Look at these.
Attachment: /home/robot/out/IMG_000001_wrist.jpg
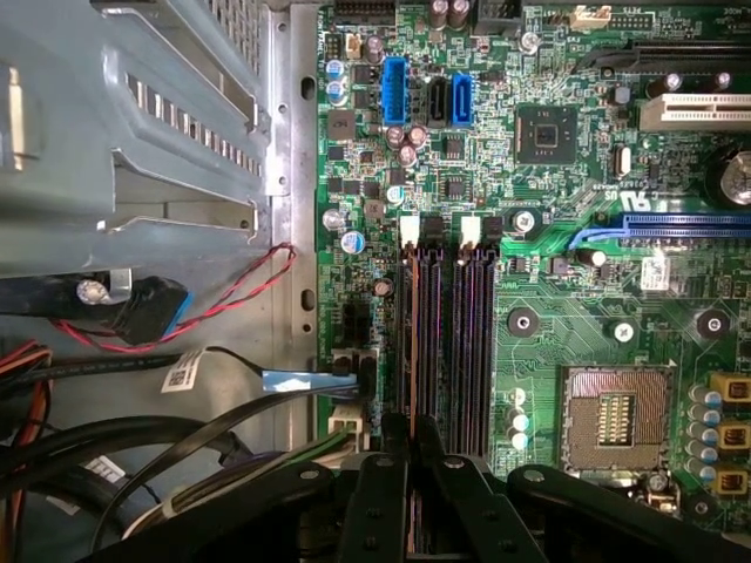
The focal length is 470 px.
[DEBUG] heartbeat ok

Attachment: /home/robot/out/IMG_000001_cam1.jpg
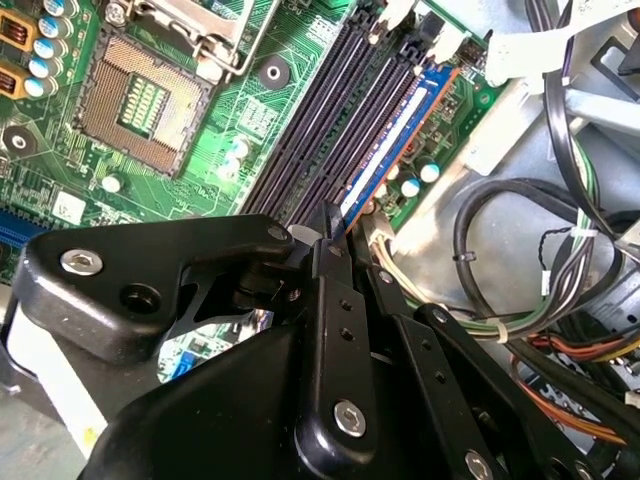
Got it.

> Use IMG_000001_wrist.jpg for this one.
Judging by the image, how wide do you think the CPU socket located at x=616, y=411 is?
Close to 4.1 cm.
